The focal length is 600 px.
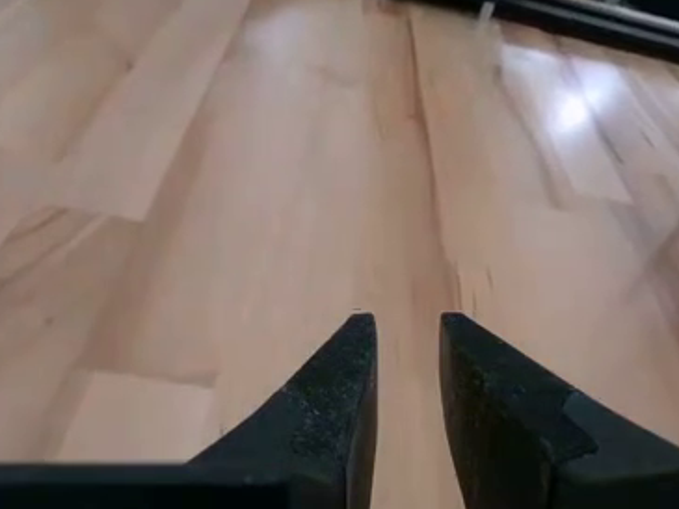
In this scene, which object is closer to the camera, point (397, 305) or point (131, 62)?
point (397, 305)

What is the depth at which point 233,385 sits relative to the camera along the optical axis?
0.214m

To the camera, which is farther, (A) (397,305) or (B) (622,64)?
(B) (622,64)

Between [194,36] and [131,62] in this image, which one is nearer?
[131,62]

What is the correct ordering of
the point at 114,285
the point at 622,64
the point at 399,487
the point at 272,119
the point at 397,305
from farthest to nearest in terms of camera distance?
the point at 622,64, the point at 272,119, the point at 397,305, the point at 114,285, the point at 399,487

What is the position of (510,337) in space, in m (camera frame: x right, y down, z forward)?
(0.074, 0.036, 0.261)

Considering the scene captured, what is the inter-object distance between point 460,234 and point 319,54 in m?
0.201

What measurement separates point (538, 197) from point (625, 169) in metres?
0.099

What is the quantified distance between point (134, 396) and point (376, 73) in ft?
1.008

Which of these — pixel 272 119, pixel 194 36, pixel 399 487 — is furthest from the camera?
pixel 194 36

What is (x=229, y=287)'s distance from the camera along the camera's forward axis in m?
0.248

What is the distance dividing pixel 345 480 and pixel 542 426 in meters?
0.022

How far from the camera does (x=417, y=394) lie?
0.228 meters

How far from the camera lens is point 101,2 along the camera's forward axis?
16.56 inches

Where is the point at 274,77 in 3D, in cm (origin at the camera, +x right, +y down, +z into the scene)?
(-4.3, -11.7, 39.5)

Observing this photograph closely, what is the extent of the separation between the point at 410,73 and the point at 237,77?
136 millimetres

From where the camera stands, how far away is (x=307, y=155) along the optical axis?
33.4 centimetres

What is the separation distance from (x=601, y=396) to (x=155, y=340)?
179 mm

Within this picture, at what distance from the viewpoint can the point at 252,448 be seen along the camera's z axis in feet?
0.202

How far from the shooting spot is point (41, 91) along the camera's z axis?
0.323 meters

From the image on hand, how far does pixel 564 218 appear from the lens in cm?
34.4

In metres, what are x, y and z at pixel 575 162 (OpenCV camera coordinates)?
(0.160, -0.062, 0.400)

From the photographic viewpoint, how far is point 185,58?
0.385 m
